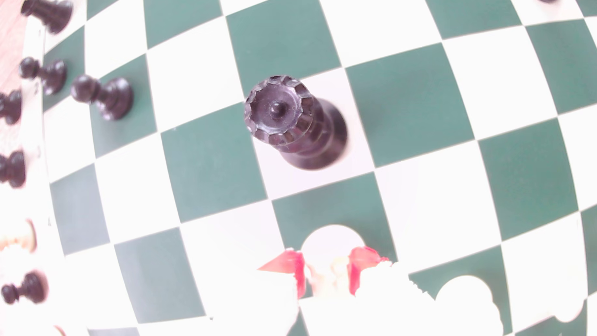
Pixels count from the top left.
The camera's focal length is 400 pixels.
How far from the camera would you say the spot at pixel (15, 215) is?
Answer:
I'd estimate 0.171 metres.
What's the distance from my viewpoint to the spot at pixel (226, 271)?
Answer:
Depth: 0.142 metres.
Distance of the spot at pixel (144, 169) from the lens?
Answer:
Approximately 0.151 metres.
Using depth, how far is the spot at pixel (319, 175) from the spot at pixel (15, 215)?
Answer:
Around 0.178 metres.
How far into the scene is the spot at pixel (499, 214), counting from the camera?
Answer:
That's 0.124 metres.
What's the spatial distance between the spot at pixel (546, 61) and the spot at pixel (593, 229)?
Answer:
The distance is about 0.069 metres.
